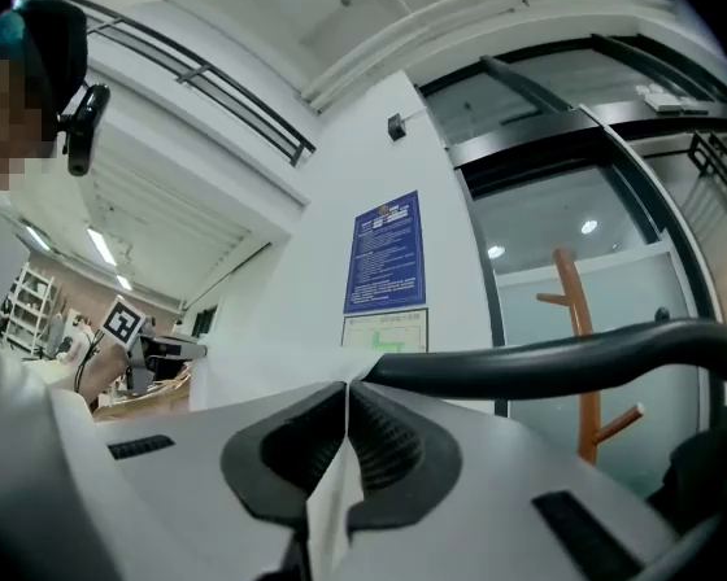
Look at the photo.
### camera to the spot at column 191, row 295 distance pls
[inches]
142.8 inches or so.

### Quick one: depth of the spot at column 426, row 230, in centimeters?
It's roughly 61.1 centimeters from the lens.

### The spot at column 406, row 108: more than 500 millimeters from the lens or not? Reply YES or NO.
YES

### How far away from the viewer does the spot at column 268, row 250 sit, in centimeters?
150.8 centimeters from the camera.

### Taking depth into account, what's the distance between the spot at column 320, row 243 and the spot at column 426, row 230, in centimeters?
Estimated: 58.4 centimeters.

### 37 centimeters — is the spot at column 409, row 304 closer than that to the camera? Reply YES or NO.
NO

